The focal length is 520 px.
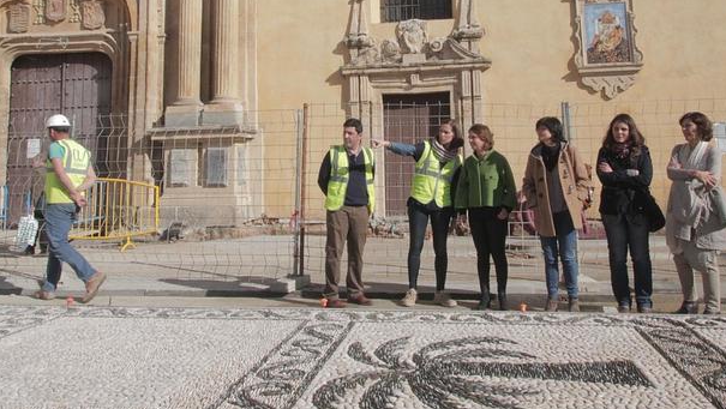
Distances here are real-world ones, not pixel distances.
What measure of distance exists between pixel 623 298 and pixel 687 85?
9139 mm

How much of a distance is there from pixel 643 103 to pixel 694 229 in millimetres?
8496

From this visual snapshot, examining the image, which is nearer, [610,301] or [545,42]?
[610,301]

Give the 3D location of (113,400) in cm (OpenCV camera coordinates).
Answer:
(-103, 81, 218)

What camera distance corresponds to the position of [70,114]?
501 inches

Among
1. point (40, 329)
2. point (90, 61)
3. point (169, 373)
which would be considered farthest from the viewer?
point (90, 61)

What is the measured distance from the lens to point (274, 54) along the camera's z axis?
12382 mm

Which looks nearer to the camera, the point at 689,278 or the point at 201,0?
the point at 689,278

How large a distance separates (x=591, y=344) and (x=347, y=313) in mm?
1634

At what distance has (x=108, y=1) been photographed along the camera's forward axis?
1279 centimetres

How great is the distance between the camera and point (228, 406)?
2.10m

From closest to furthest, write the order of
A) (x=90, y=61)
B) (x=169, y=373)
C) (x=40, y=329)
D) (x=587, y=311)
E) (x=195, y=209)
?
1. (x=169, y=373)
2. (x=40, y=329)
3. (x=587, y=311)
4. (x=195, y=209)
5. (x=90, y=61)

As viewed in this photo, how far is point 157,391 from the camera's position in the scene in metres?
2.26

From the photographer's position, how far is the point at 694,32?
36.7ft

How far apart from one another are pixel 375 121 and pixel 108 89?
6.65 metres

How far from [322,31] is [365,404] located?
36.9 feet

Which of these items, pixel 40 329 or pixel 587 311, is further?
pixel 587 311

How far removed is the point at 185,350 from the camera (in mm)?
2865

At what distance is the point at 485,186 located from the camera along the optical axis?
4.32 metres

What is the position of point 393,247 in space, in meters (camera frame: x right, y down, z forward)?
(0.51, 0.74, 8.98)

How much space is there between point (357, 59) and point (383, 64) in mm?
616

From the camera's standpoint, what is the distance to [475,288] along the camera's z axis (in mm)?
5022

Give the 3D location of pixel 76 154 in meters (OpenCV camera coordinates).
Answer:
(-2.60, -0.46, 4.77)
